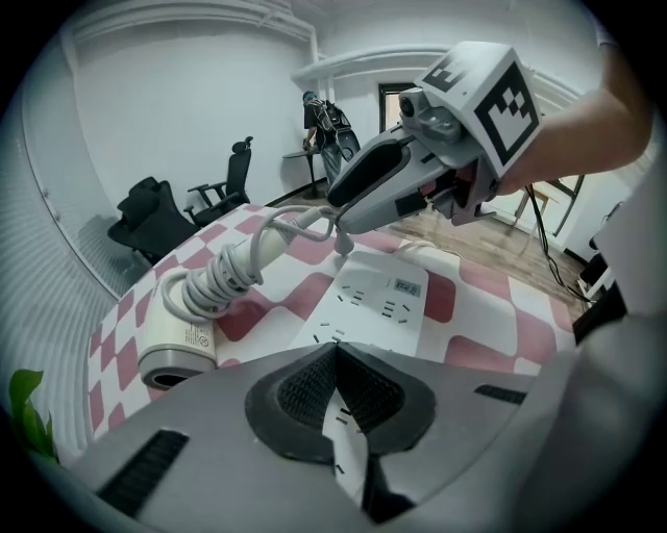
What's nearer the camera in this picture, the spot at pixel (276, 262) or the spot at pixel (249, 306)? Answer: The spot at pixel (249, 306).
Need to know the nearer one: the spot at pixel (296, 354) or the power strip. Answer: The spot at pixel (296, 354).
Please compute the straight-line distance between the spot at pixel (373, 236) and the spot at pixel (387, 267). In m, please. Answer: 0.101 meters.
